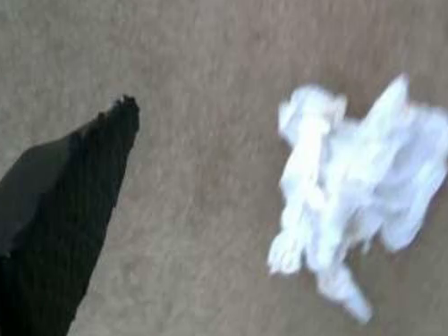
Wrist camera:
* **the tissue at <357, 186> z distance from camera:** 21 cm
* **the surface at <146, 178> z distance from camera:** 26 cm
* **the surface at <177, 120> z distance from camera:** 26 cm
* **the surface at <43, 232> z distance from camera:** 8 cm
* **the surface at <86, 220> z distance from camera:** 10 cm
